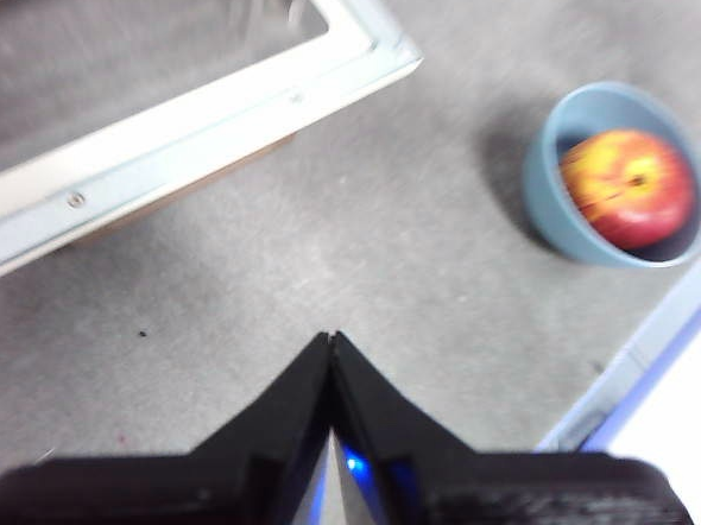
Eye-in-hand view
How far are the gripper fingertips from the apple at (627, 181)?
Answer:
About 0.273 m
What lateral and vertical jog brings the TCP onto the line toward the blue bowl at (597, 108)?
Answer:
Right 0.177 m / up 0.027 m
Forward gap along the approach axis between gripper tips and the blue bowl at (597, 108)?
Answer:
About 0.264 m
